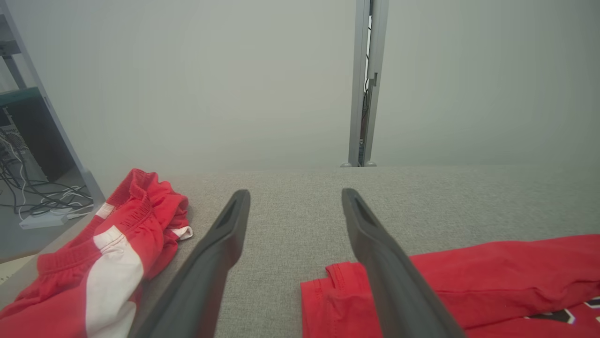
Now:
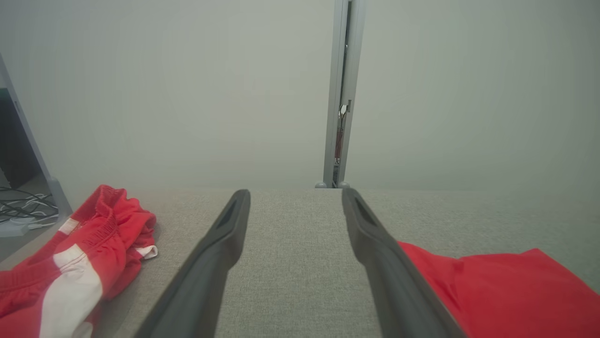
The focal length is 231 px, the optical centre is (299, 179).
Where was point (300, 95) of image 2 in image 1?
[322, 71]
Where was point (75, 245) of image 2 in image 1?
[113, 226]
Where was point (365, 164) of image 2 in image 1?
[392, 141]
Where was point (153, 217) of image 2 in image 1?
[185, 199]
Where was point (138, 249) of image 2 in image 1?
[173, 231]
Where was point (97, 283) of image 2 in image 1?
[138, 263]
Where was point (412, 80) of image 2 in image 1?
[444, 47]
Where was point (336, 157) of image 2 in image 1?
[361, 139]
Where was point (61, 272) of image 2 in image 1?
[101, 253]
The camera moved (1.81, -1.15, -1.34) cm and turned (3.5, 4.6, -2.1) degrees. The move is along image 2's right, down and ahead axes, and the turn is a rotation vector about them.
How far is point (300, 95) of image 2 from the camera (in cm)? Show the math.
In image 1: (322, 71)
Lens distortion: small
Corrected for the turn = (322, 71) rotated by (-3.5, -4.6, 2.1) degrees = (307, 89)
Parallax in x = 307 - 300 = 7 px, too small to triangulate
Estimated depth ~ 62.6 cm
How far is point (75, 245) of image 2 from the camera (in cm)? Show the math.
In image 1: (113, 226)
Lens distortion: too large to triangulate
Estimated depth ~ 20.3 cm
